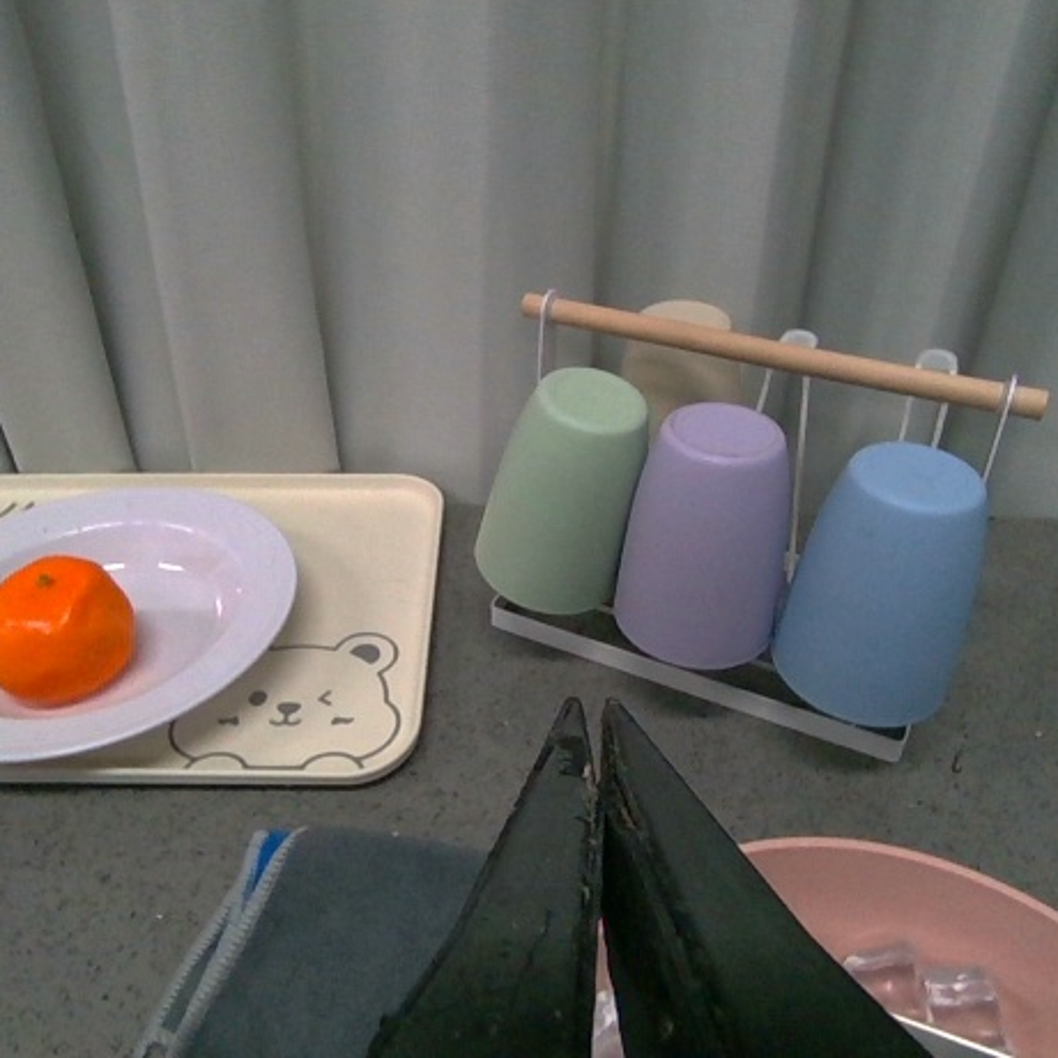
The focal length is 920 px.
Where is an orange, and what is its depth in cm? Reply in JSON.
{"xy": [56, 626], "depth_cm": 44.5}
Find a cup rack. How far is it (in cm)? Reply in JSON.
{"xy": [755, 691], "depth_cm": 46.7}
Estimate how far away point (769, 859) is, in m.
0.29
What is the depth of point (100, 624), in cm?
46.1
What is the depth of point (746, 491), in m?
0.38
